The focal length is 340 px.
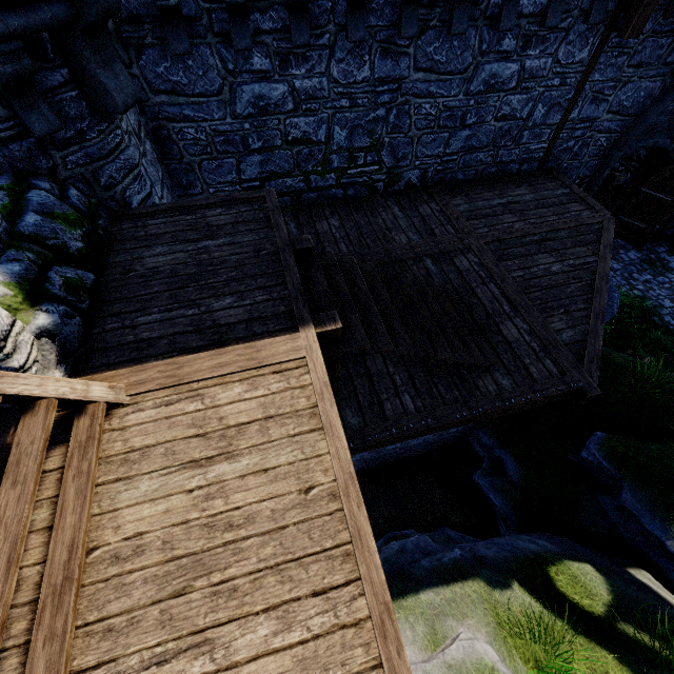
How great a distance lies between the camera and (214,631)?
2.22m

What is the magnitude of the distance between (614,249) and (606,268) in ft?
28.8

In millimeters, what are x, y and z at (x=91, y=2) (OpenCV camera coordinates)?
(-2511, -3415, 3441)

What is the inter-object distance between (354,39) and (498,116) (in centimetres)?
407

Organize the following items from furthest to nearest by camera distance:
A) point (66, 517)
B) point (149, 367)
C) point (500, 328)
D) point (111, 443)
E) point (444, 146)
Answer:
point (444, 146) > point (500, 328) > point (149, 367) > point (111, 443) > point (66, 517)

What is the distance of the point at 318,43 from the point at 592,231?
285 inches

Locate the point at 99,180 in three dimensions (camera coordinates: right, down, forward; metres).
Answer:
(-3.33, -2.20, 4.73)

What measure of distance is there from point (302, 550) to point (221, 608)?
2.06 feet

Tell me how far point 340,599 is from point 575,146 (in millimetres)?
11900

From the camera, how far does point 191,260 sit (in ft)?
14.2

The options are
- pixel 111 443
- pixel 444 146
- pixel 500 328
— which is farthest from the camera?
pixel 444 146

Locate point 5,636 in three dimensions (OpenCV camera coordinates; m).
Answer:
(-2.17, 1.96, 2.20)

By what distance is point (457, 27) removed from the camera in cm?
625

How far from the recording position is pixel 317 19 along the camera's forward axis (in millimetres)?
5797

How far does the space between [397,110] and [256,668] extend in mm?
8902

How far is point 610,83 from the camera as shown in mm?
8117

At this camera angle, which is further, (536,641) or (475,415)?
(475,415)

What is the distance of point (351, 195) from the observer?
8656mm

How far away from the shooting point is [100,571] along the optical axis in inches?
94.9

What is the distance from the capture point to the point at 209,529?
2.57 metres

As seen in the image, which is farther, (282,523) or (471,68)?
(471,68)

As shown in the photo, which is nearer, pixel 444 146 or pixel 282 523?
pixel 282 523

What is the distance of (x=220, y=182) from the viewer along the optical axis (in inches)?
297
